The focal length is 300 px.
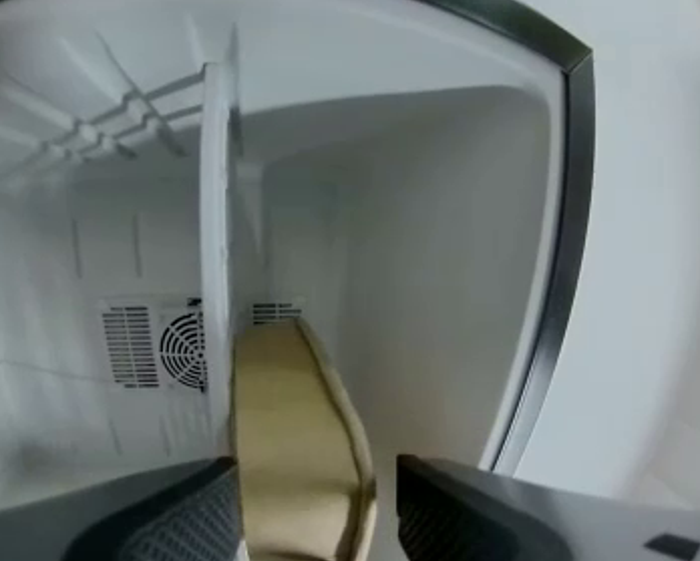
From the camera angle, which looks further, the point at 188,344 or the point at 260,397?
the point at 188,344

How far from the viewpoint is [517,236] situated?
111mm

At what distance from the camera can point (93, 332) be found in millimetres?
232

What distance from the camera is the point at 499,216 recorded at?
0.12m

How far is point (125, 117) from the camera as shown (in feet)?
0.40

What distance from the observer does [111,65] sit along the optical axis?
76 millimetres

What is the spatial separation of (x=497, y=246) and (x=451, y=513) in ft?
0.32

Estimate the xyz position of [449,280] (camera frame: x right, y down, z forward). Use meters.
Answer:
(0.049, 0.000, 0.147)

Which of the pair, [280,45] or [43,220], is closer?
[280,45]

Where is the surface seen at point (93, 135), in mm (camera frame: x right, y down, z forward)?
(-147, -91, 136)

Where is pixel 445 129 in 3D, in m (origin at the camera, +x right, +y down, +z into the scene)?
(0.045, -0.071, 0.135)

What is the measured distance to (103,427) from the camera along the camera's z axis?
9.82 inches

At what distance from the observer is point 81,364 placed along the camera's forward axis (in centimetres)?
23.2

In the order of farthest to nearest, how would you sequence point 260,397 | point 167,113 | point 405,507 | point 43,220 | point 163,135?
point 43,220 > point 163,135 > point 167,113 > point 260,397 > point 405,507

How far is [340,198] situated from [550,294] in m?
0.21

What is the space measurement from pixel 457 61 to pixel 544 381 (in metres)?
0.13

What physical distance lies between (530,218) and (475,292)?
0.04 metres

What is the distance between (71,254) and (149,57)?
237 mm

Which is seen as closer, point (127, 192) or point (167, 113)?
point (167, 113)

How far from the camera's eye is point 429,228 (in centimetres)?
16.0

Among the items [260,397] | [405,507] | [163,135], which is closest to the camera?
[405,507]

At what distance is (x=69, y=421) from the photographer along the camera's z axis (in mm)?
234

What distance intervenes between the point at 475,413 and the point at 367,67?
14.6 cm
